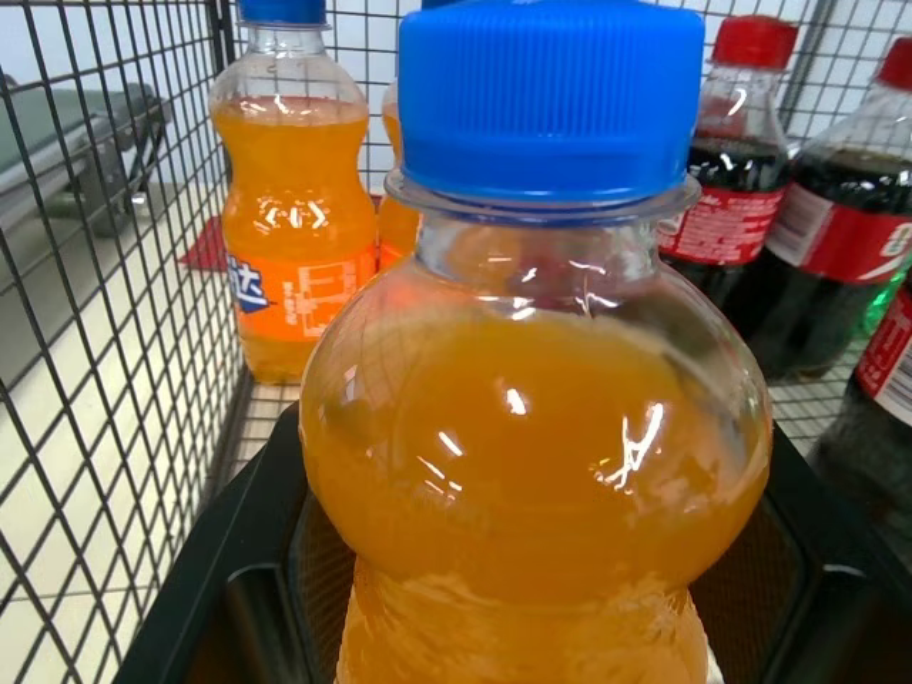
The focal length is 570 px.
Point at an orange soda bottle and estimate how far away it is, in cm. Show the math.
Position in the image: (289, 113)
Edges: (228, 195), (360, 182)
Apparent size = √((360 - 228)² + (195 - 182)²) = 133 px
Real size ≈ 5.5 cm
Distance from the camera = focal length × real size / apparent size = 570 × 5.5 / 133 = 23.6 cm
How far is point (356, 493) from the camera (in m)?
0.061
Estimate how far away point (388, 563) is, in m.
0.064
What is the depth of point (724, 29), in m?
0.239
